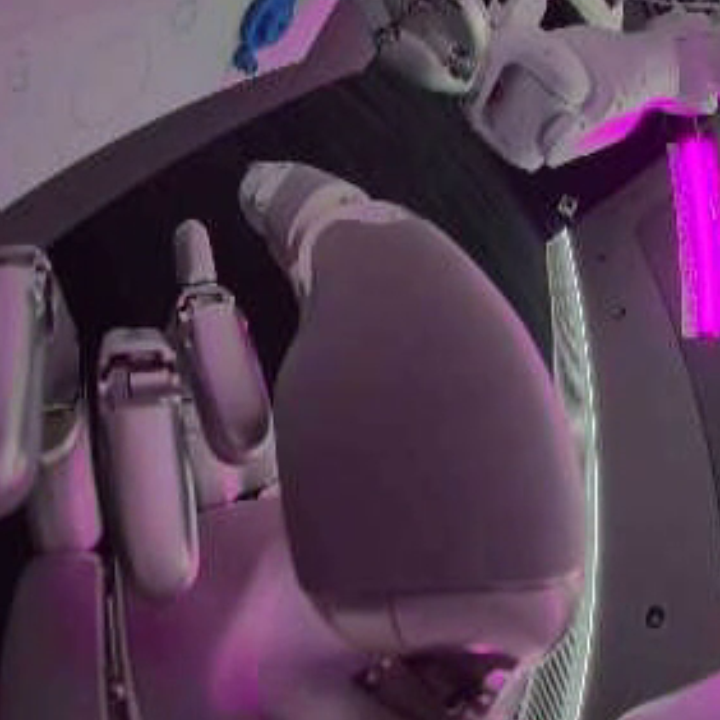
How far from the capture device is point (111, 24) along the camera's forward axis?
112 mm

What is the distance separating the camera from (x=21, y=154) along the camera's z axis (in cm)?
11.8

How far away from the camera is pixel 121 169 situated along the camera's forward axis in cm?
24.0

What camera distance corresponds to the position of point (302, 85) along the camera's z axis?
18.73 inches

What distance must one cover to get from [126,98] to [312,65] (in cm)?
36.5

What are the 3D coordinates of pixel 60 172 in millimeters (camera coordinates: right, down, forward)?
(-211, -103, 168)

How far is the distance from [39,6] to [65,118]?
3.06 inches

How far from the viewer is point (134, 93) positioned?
6.76 inches

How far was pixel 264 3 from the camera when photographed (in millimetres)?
205

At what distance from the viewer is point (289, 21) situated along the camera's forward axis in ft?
0.80

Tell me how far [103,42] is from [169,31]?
0.181 ft

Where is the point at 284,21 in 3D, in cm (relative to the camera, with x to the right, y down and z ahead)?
(-5.6, -23.6, 23.8)

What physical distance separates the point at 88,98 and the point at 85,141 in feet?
0.11

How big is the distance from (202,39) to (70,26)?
0.12 metres

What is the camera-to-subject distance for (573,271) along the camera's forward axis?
2.43 m

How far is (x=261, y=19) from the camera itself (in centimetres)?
21.8

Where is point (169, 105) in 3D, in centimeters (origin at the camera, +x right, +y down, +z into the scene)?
(-15.2, -16.6, 22.1)
